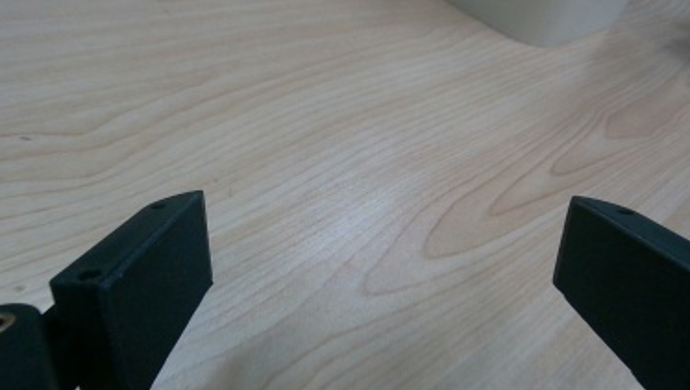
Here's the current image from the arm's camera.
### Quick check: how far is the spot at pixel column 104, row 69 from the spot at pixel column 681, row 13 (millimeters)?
496 mm

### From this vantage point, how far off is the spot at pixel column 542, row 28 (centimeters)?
27.4 cm

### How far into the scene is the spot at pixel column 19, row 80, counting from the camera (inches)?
6.8 in

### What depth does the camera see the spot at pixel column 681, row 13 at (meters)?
0.388 m

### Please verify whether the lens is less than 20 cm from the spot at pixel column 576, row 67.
no

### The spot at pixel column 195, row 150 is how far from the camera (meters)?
0.162 m

